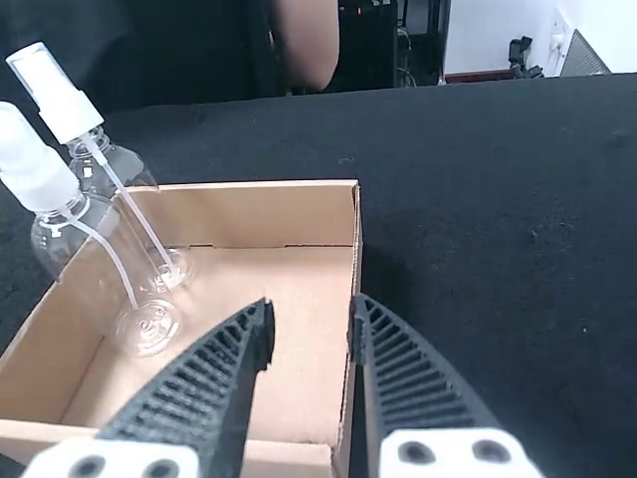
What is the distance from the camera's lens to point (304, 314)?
0.302m

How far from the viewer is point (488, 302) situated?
28.7cm

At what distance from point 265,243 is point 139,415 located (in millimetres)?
258

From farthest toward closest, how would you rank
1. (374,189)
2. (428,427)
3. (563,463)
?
(374,189), (563,463), (428,427)

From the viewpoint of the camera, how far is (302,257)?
1.097 feet

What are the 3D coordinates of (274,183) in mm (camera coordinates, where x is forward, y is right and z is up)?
(300, -35, 37)

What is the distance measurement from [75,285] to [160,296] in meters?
0.062

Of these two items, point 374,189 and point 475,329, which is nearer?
point 475,329

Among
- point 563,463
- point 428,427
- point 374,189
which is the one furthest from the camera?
point 374,189

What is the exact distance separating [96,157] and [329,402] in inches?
7.35

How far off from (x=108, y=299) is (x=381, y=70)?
1.173m

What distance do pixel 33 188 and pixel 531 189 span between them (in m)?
0.330

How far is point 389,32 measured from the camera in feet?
3.971

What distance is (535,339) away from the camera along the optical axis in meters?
0.265

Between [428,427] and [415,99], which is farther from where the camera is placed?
[415,99]

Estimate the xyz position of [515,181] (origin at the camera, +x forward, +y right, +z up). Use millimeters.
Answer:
(361, 152, 46)

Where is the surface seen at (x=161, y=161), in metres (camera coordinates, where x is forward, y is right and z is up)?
(0.450, -0.164, 0.078)

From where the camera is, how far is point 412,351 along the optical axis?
106mm

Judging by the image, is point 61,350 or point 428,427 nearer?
point 428,427

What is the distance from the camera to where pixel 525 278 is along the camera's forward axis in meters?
0.296

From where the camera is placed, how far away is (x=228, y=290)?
32.1 centimetres

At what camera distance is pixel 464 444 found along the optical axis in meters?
0.077

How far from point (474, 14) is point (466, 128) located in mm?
1373
